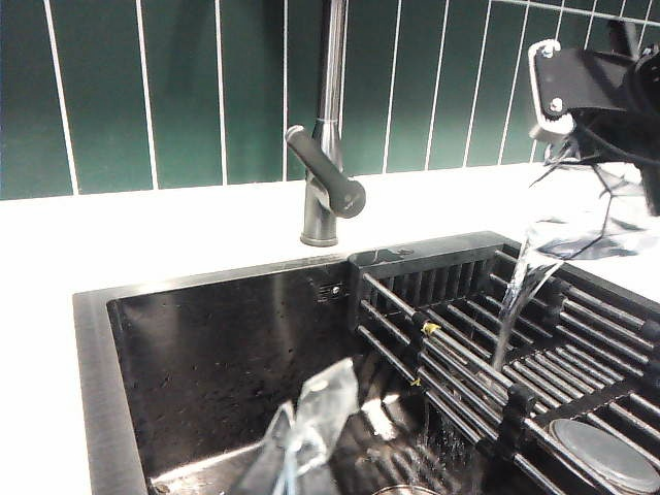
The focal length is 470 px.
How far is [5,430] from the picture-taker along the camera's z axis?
0.258m

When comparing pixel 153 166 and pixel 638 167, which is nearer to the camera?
pixel 638 167

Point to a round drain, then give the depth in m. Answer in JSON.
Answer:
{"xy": [603, 454], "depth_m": 0.332}

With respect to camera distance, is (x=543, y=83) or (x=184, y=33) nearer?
(x=543, y=83)

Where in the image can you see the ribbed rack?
[486,350]

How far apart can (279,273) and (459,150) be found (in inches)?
15.46

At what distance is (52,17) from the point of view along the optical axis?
424mm

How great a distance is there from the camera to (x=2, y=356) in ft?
1.050

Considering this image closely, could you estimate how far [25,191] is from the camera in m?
0.467

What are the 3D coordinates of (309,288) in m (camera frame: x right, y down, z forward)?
(-0.030, 0.042, 0.490)

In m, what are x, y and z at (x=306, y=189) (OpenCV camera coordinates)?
(-0.037, -0.068, 0.533)

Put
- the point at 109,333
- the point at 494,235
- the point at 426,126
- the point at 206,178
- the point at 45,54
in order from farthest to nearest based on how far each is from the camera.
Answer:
the point at 426,126 → the point at 494,235 → the point at 206,178 → the point at 45,54 → the point at 109,333

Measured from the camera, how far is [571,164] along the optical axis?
0.396 metres

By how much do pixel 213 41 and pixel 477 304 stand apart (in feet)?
1.400

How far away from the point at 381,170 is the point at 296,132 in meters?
0.257

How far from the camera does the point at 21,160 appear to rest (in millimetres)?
455

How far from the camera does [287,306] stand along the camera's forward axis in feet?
1.587

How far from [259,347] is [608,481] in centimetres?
31.7

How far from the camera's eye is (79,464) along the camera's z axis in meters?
0.241
